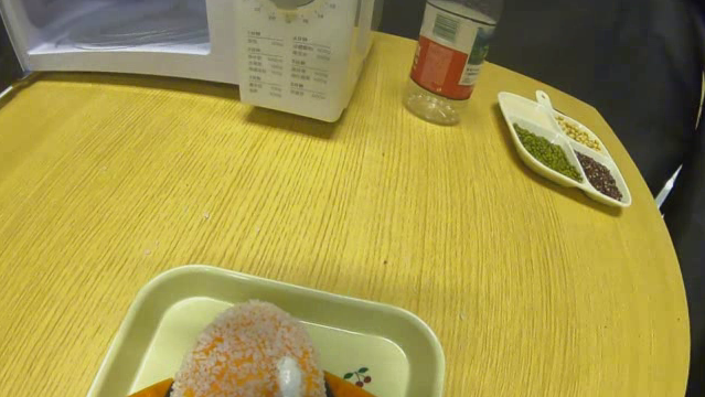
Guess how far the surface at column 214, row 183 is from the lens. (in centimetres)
That's 21.0 centimetres.
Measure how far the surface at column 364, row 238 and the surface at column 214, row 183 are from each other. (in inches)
Around 4.0 inches.
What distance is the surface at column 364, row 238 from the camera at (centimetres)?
Looks like 20.0 centimetres.
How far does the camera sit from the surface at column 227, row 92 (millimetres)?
The depth is 292 millimetres.
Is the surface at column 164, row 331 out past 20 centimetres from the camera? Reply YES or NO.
NO.
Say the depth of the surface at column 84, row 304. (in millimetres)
Its depth is about 134 millimetres.
